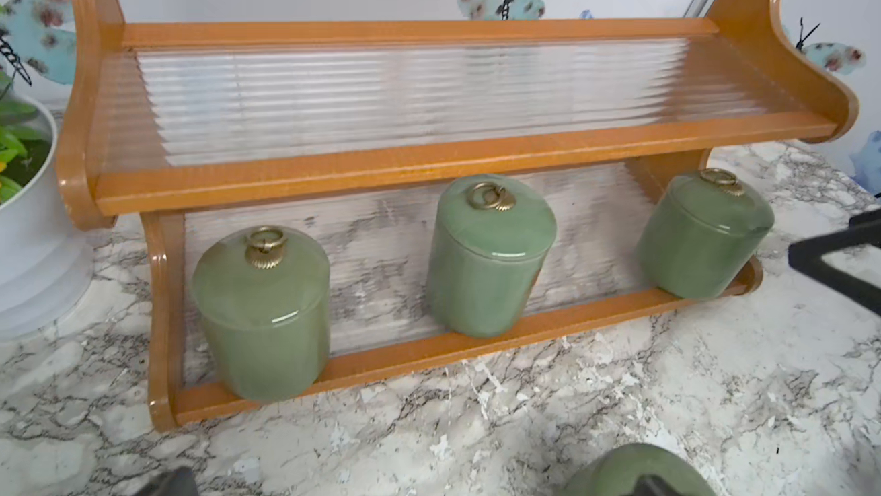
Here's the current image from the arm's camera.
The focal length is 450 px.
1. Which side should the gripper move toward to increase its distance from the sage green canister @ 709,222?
Left
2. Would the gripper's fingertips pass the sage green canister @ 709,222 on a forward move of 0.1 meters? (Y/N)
N
